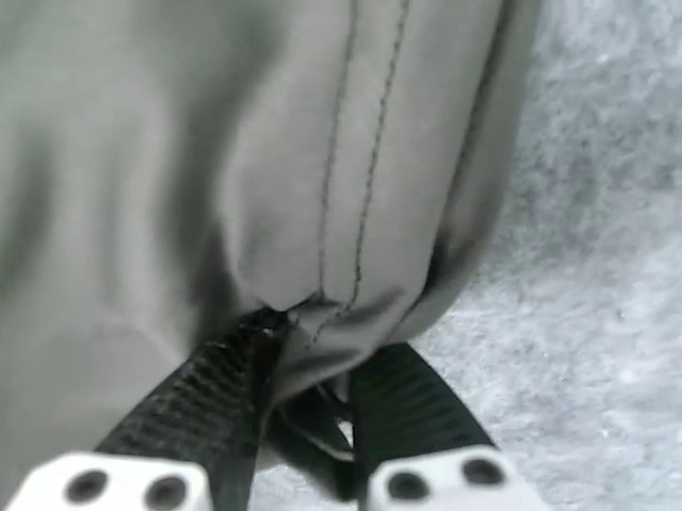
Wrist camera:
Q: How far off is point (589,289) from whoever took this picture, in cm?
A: 11.3
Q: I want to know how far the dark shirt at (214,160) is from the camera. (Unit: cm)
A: 10.5
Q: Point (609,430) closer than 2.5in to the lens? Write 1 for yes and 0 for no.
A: 0
